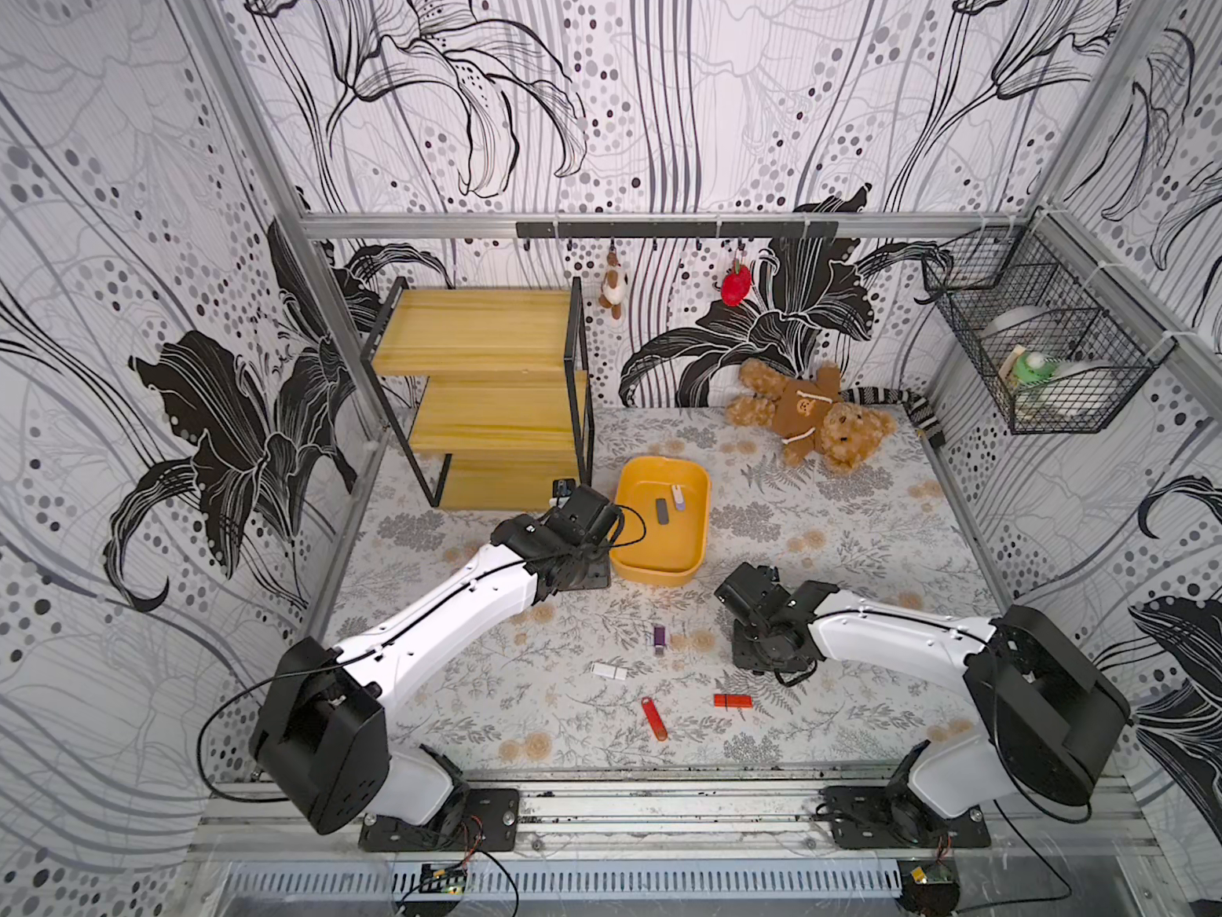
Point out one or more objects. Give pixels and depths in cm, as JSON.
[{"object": "small hanging plush toy", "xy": [613, 285], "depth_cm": 94.7}, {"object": "red hanging strawberry toy", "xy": [735, 285], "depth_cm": 96.1}, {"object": "striped plush tail", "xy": [921, 412], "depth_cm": 123.5}, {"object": "brown teddy bear", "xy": [810, 415], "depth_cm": 111.7}, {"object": "wooden shelf black frame", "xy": [507, 380], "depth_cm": 106.1}]
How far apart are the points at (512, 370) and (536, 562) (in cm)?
33.9
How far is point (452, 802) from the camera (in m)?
0.659
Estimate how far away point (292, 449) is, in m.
0.960
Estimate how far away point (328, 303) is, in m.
1.033
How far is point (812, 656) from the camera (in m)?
0.631
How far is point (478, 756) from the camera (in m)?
0.812
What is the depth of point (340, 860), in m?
0.730
